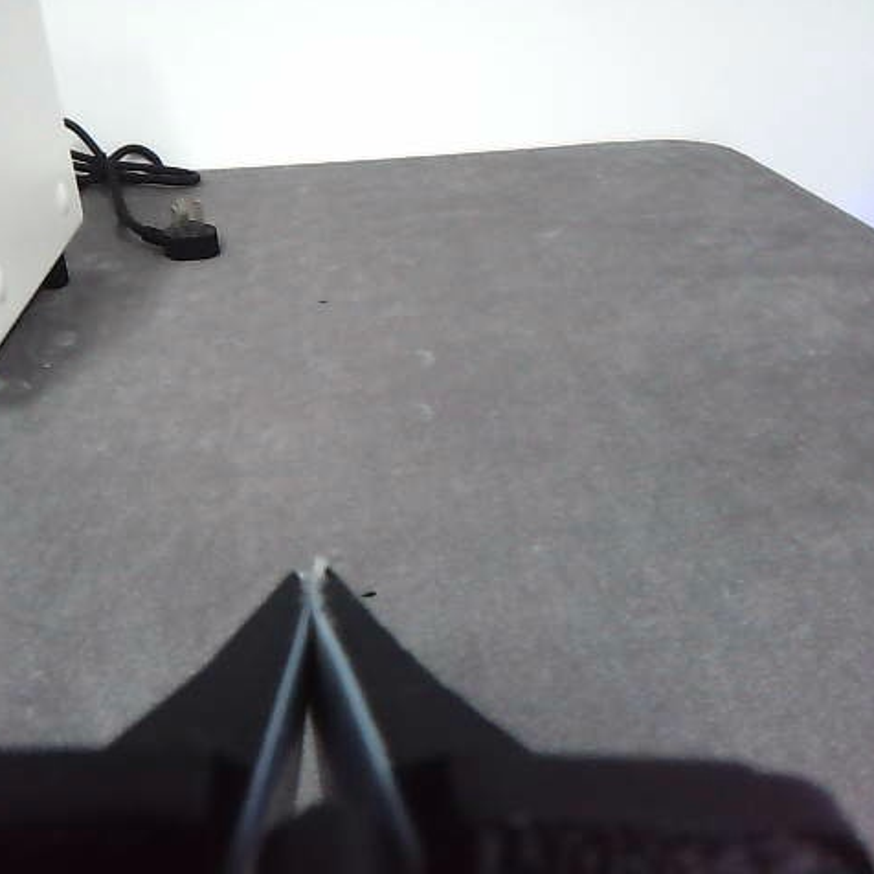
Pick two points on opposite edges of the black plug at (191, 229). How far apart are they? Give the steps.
True size ~ 3.3 cm
Opposite edges: (168, 229), (215, 229)
Size in pixels = 215 - 168 = 47 px
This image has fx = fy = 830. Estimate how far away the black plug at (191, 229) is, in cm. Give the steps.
Depth = focal length * true size / size in pixels = 830 * 3.3 / 47 = 58.3 cm
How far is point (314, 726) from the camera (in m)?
0.119
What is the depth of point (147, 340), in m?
0.461
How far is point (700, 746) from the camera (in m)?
0.241
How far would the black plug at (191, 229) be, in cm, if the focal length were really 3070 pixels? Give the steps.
Depth = focal length * true size / size in pixels = 3070 * 3.3 / 47 = 215.6 cm
